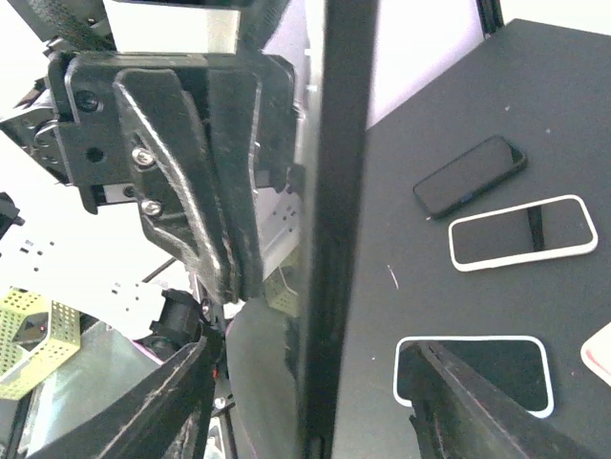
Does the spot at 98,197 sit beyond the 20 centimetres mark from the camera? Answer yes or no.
no
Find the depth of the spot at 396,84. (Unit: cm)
75.9 centimetres
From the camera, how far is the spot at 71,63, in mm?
123 millimetres
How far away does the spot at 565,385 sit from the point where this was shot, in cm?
34.7 centimetres
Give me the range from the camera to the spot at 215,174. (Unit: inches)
4.2 inches
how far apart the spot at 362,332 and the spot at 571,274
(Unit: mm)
247 millimetres
